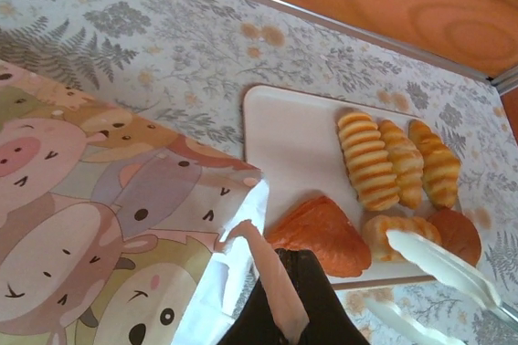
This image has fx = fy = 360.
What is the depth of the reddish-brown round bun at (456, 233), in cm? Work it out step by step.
True span ≈ 8.8 cm
Opposite edges: (443, 209), (475, 265)
Span in the image = √((475 - 443)² + (265 - 209)²) = 64 px
Distance from the camera = focal length × true span / span in the image = 360 × 8.8 / 64 = 49.5 cm
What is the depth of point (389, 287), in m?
0.466
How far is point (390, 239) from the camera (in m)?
0.271
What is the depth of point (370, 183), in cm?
48.0
